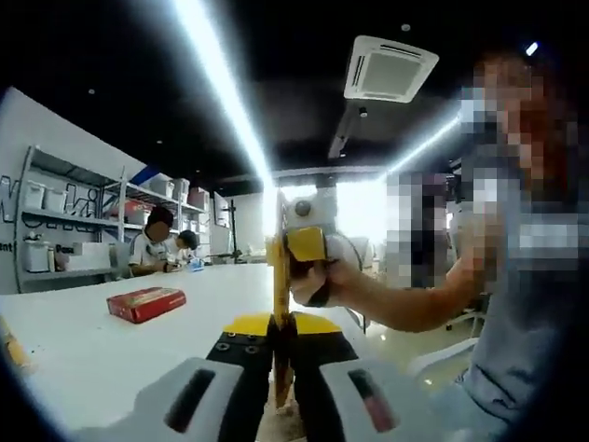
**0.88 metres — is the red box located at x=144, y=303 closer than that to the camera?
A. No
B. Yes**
B

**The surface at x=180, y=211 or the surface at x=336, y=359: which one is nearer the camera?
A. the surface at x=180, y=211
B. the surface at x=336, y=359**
B

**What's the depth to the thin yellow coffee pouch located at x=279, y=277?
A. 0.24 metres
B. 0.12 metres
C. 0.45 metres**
B

